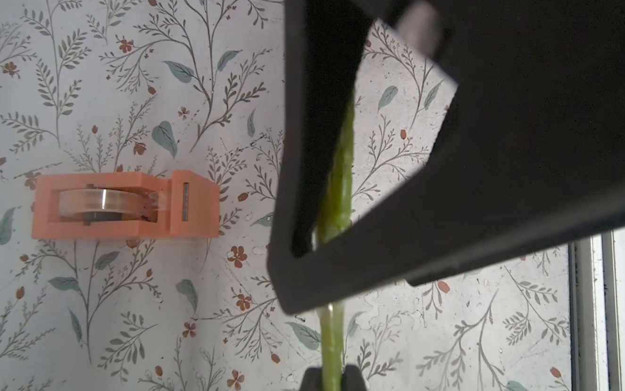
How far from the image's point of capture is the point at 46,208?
0.798 feet

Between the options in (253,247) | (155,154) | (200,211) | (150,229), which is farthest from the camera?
(155,154)

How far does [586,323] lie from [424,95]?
220 mm

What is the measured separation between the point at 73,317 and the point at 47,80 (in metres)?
0.21

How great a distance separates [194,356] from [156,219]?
112 millimetres

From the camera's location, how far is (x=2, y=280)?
0.978 ft

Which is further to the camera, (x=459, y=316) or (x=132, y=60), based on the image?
(x=132, y=60)

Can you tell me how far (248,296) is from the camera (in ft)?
0.88

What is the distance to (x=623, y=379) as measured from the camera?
0.22 meters

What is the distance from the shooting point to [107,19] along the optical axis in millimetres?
323

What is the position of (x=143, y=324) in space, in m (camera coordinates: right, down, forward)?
(-0.139, 0.101, 0.277)

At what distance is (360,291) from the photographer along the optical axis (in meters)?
0.07

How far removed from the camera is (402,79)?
278 millimetres

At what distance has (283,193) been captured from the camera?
0.08 meters

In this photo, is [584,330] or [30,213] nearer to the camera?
[584,330]

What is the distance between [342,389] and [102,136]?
1.026ft

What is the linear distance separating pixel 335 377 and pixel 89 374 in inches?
11.28

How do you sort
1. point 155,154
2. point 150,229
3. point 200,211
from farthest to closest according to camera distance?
point 155,154, point 200,211, point 150,229

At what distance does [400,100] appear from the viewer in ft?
0.90

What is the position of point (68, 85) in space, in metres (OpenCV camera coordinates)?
(-0.224, -0.095, 0.318)

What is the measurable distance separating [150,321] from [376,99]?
0.856ft

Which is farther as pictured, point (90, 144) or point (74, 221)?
point (90, 144)

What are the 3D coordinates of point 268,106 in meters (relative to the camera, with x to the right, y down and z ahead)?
(-0.038, -0.074, 0.289)
